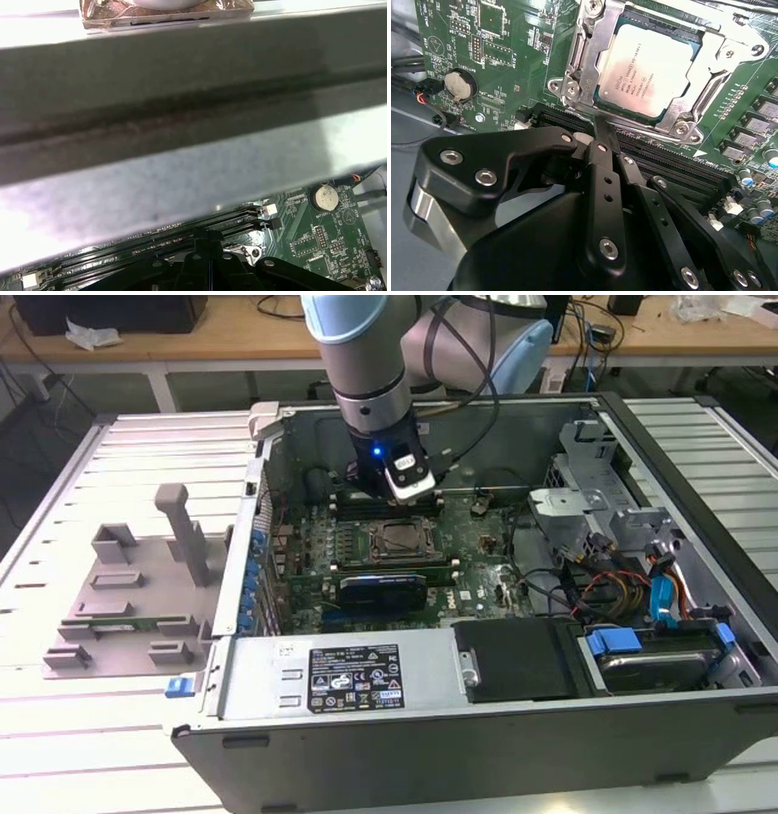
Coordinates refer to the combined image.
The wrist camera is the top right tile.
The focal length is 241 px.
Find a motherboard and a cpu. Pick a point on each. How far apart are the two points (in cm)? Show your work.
Motherboard: at (482, 43), depth ≈ 15.0 cm
Cpu: at (649, 69), depth ≈ 12.6 cm
Difference across the image ≈ 10.2 cm
Depth difference = 15.0 - 12.6 = 2.4 cm
Distance = √(difference across the image² + depth difference²) = √(10.2² + 2.4²) = 10.5 cm
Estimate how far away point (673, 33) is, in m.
0.12
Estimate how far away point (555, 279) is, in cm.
5.9
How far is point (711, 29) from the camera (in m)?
0.11
